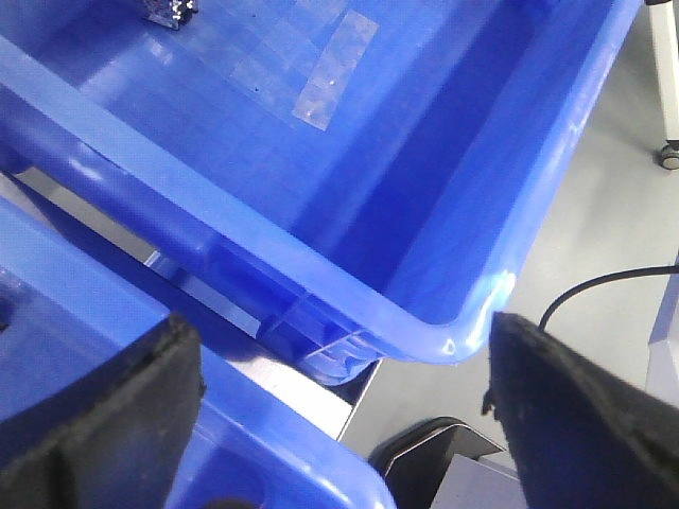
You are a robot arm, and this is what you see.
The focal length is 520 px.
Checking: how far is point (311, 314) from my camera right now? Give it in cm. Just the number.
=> 22.8
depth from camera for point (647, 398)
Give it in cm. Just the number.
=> 7.7
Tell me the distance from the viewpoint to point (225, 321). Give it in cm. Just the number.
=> 32.1
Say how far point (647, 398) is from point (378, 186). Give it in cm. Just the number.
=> 33.8
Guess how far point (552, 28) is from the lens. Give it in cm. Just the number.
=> 44.7
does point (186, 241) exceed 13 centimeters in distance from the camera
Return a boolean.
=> true
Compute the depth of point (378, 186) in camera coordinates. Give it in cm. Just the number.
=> 40.9
